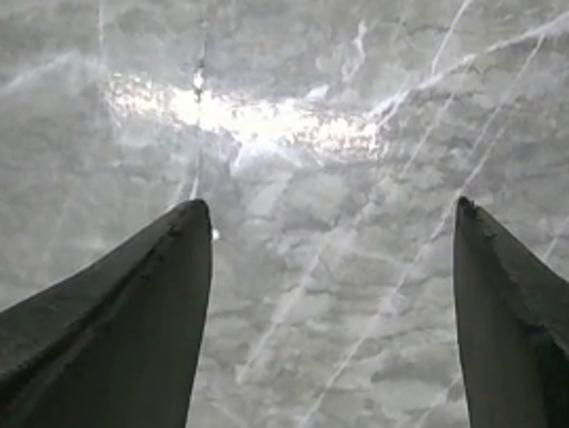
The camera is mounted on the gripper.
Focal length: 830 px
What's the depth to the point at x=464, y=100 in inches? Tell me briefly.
Depth: 10.0 inches.

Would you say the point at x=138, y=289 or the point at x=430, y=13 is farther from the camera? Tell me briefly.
The point at x=430, y=13.

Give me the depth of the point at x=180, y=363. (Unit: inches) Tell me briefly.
It's roughly 5.2 inches from the lens.

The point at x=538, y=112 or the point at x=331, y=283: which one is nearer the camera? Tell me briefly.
Closer: the point at x=538, y=112

